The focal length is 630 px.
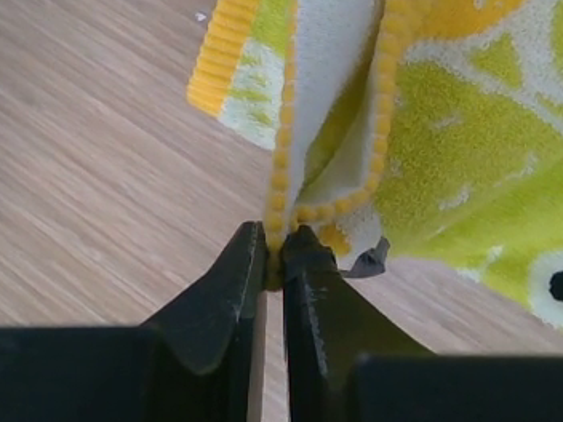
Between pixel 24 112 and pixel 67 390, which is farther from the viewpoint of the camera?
pixel 24 112

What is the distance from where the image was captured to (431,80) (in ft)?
0.614

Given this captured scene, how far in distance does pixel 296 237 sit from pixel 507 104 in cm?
8.9

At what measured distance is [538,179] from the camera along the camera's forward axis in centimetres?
19.0

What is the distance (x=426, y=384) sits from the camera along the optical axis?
0.034 meters

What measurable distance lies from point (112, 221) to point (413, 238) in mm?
147

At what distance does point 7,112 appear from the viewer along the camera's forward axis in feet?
0.956

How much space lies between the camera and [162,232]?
0.919 ft

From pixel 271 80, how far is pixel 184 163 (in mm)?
64

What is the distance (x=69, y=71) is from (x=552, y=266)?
20.7 centimetres

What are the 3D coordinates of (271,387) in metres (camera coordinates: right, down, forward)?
(-0.005, 0.078, 0.286)

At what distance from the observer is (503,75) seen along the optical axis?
0.593ft

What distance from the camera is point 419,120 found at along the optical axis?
0.192 m

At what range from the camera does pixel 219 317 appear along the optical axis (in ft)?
0.295

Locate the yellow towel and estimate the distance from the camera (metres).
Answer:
(525, 98), 0.181 metres

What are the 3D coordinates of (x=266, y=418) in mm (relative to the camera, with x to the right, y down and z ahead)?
(-7, 94, 294)

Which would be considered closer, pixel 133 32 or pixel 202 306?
pixel 202 306

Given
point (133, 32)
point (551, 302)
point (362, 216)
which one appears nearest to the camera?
point (362, 216)
